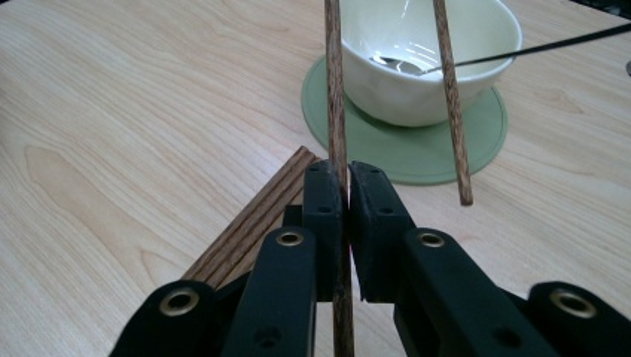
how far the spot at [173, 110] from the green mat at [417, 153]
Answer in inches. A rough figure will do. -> 7 in
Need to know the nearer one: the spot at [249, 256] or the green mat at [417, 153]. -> The spot at [249, 256]
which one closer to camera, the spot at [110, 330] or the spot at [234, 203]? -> The spot at [110, 330]
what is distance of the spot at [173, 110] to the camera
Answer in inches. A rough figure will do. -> 10 in
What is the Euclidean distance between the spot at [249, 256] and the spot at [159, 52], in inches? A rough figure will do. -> 8 in
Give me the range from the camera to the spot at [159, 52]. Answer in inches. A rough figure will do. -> 11 in
